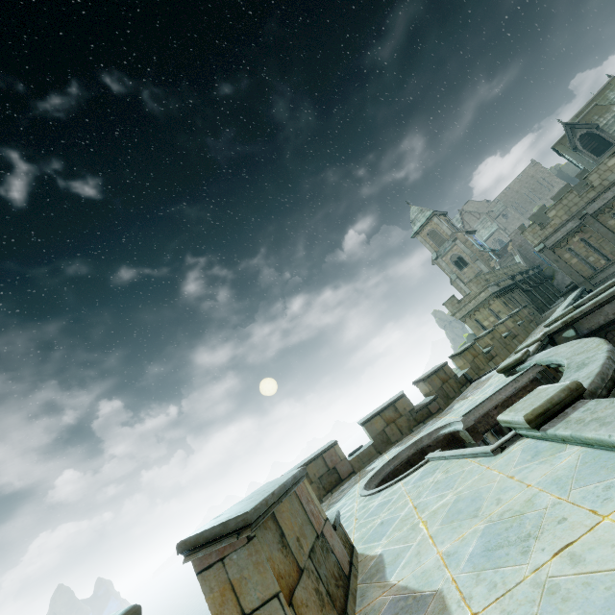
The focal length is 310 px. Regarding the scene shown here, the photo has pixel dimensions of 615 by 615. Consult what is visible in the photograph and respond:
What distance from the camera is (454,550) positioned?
3178mm

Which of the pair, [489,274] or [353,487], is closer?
[353,487]

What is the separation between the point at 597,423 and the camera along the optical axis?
3275mm

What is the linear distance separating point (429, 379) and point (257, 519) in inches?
479

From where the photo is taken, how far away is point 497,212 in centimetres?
7344

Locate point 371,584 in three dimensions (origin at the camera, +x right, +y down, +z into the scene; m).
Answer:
(0.75, 3.26, 3.62)

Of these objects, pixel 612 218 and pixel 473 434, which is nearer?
pixel 473 434

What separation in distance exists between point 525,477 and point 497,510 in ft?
1.97

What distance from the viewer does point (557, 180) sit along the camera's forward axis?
66062 millimetres

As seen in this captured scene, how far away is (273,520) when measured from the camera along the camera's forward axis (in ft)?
9.62

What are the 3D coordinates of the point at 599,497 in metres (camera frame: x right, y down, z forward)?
(2.40, 1.56, 2.54)

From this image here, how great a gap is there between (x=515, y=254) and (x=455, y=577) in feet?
163

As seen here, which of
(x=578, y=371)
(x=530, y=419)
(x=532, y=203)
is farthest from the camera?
(x=532, y=203)

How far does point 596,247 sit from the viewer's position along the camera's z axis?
73.8 feet

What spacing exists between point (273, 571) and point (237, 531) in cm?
40

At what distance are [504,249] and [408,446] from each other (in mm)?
48505

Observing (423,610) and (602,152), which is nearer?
(423,610)

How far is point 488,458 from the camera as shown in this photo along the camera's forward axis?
189 inches

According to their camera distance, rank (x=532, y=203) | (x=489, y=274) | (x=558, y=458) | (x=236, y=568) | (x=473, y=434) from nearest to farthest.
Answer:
(x=236, y=568)
(x=558, y=458)
(x=473, y=434)
(x=489, y=274)
(x=532, y=203)

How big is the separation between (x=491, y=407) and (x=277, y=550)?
792 cm

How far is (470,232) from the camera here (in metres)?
52.6

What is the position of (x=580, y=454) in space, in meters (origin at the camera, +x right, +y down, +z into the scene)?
(2.92, 1.57, 3.29)

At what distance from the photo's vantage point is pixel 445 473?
550 centimetres
